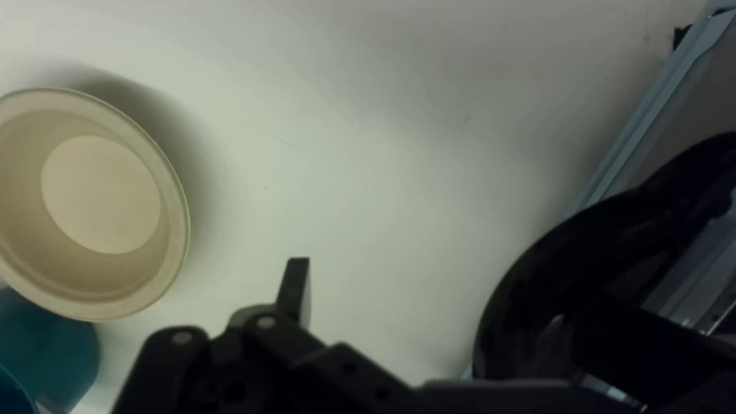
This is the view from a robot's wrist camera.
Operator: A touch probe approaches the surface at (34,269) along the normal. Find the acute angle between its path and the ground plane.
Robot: 34 degrees
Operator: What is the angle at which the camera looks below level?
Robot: 70 degrees
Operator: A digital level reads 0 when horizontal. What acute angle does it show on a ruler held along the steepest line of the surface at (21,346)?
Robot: 87 degrees
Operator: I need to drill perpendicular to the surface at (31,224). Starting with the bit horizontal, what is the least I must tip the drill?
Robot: 32 degrees
